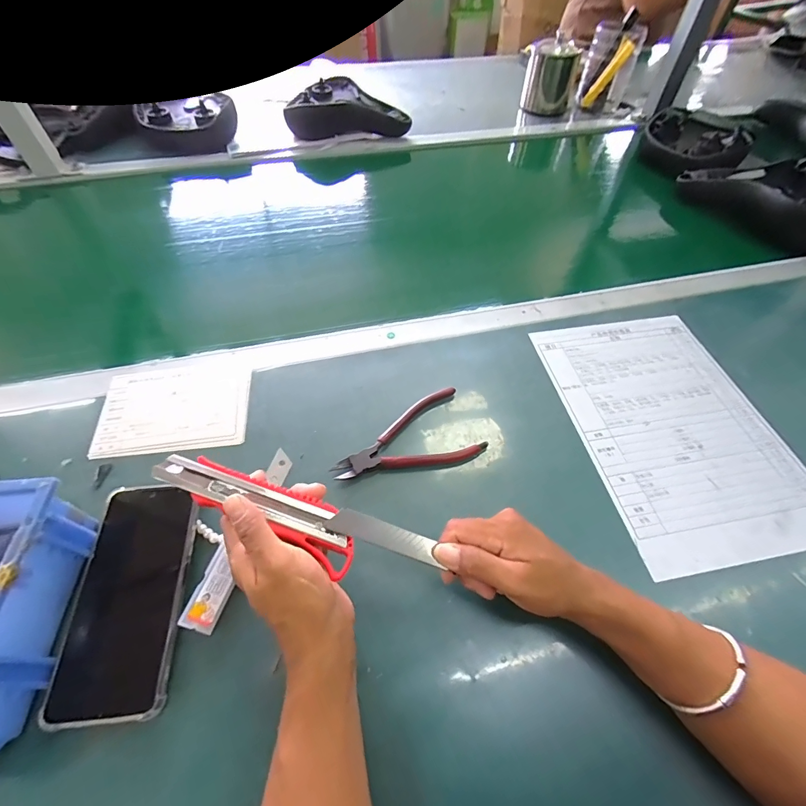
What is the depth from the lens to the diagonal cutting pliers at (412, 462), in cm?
39.1
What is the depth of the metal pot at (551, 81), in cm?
90.5
